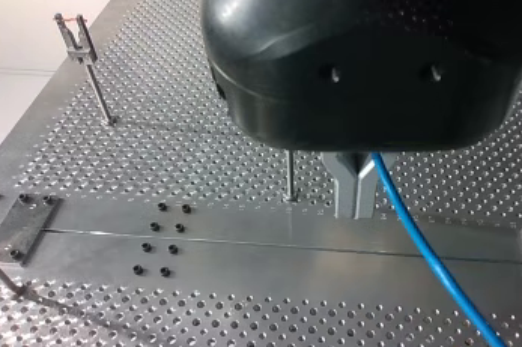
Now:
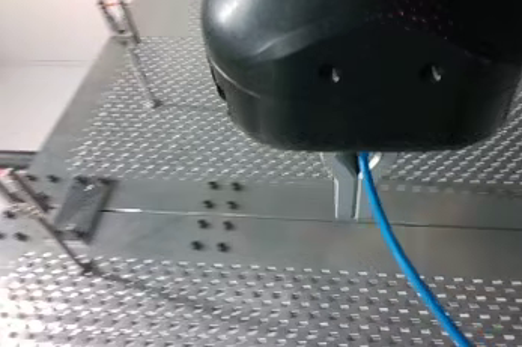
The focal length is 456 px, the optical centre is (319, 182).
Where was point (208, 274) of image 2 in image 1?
[147, 300]
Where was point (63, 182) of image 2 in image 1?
[7, 200]
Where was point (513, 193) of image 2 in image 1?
[463, 222]
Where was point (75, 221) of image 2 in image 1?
[14, 241]
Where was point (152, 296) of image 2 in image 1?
[87, 323]
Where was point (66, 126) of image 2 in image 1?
[16, 142]
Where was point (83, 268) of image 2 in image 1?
[17, 291]
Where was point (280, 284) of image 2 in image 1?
[220, 312]
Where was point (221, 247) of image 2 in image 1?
[165, 271]
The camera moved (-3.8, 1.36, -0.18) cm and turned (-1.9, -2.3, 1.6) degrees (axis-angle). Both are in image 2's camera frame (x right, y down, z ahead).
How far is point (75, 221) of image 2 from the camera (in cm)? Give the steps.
Match in image 1: (14, 241)
Lens distortion: small
With the camera's turn undone = (14, 241) rotated by (1.9, 2.3, -1.6) degrees = (42, 232)
Shift in x = 42 - 75 = -33 px
Pixels from centre = 42 - 319 = -277 px
Depth = (focal length * move right - pixels from centre * move ahead) / shift = (456 * (-3.8) - (-277) * (-0.18)) / (-33) = (-1732.8 - 49.86) / (-33) = -1782.66 / (-33) = 54.0 cm
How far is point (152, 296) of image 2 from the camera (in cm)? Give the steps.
Match in image 1: (87, 323)
Lens distortion: small
With the camera's turn undone = (87, 323) rotated by (1.9, 2.3, -1.6) degrees = (115, 310)
Shift in x = 115 - 152 = -37 px
Pixels from centre = 115 - 319 = -204 px
Depth = (focal length * move right - pixels from centre * move ahead) / shift = (456 * (-3.8) - (-204) * (-0.18)) / (-37) = (-1732.8 - 36.72) / (-37) = -1769.52 / (-37) = 47.8 cm
